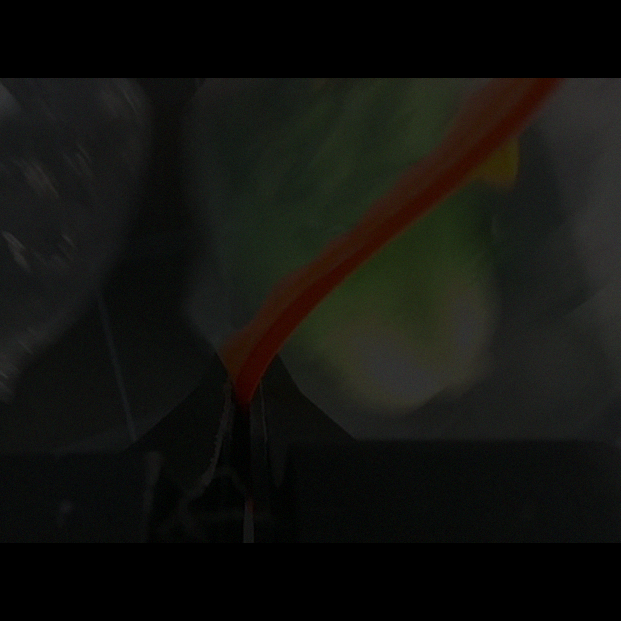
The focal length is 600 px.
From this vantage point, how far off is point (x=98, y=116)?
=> Approx. 373mm.
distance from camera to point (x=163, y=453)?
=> Approx. 82mm.
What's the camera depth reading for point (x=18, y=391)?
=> Approx. 317mm.
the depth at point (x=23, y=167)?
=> Approx. 331mm.
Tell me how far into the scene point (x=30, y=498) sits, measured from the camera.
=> Approx. 32mm.
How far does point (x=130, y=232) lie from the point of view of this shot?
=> Approx. 374mm.
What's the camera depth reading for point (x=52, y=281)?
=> Approx. 336mm.
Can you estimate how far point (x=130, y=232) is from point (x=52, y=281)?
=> Approx. 62mm.
